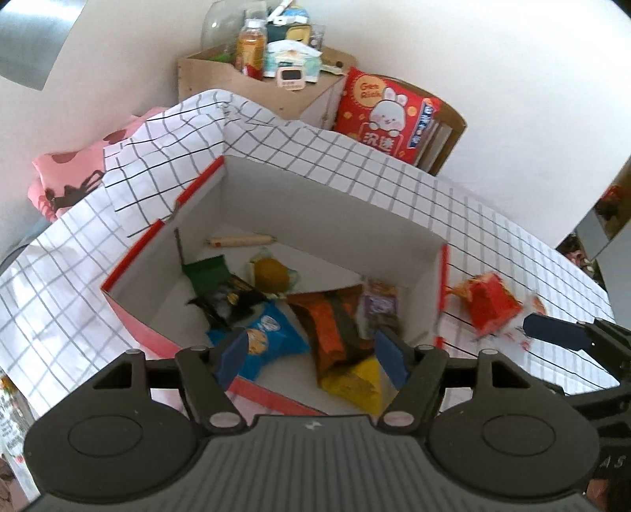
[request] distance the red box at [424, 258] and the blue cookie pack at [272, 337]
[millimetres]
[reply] About 193 millimetres
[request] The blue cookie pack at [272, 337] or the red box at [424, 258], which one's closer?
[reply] The blue cookie pack
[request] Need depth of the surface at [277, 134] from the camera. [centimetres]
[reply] About 53.7 centimetres
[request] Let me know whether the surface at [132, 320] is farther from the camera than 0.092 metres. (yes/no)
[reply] Yes
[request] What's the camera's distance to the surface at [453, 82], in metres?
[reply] About 0.864 metres
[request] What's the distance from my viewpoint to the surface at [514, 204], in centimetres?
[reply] About 111.1 centimetres
